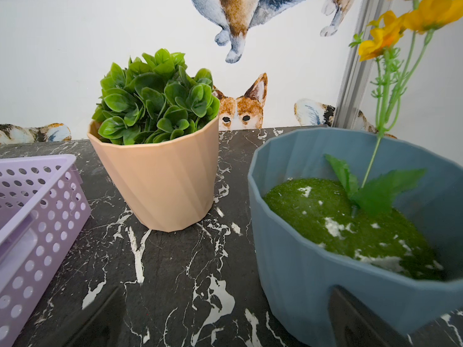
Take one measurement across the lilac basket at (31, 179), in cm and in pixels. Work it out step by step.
Real size ≈ 18.7 cm
Opposite edges: (14, 159), (14, 341)
Size in the image = 341 − 159 = 182 px
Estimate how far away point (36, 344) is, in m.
0.175
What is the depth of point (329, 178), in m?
0.196
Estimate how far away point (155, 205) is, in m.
0.221
